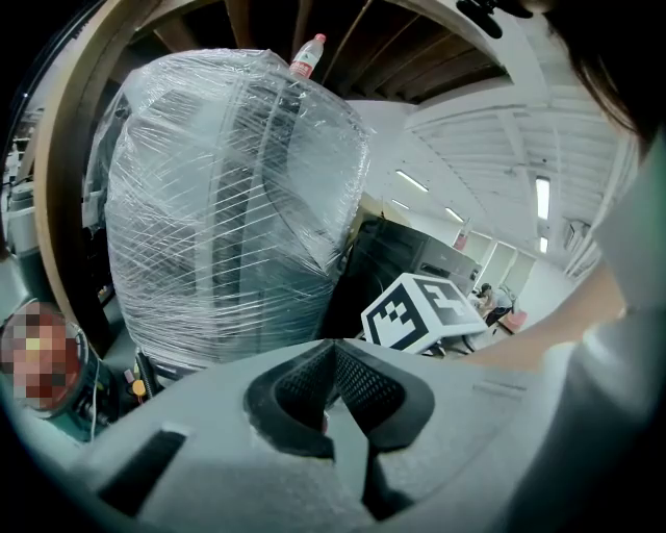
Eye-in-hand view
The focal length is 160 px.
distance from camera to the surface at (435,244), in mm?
503
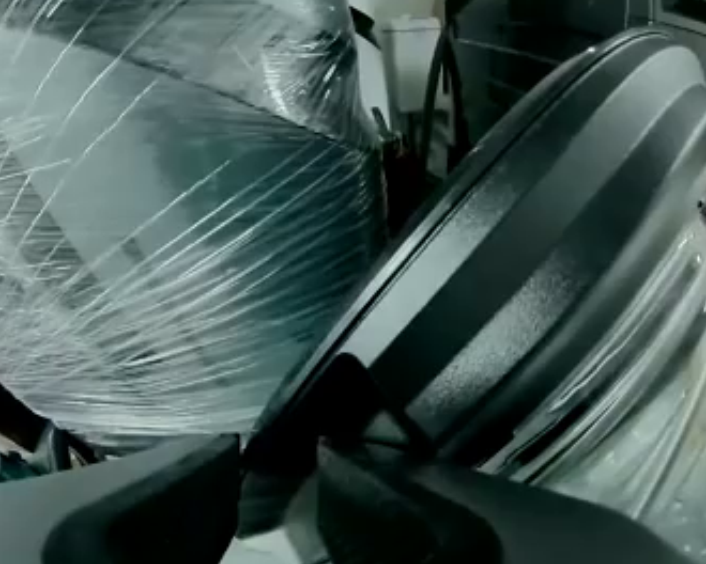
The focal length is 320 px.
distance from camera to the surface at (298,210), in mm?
266
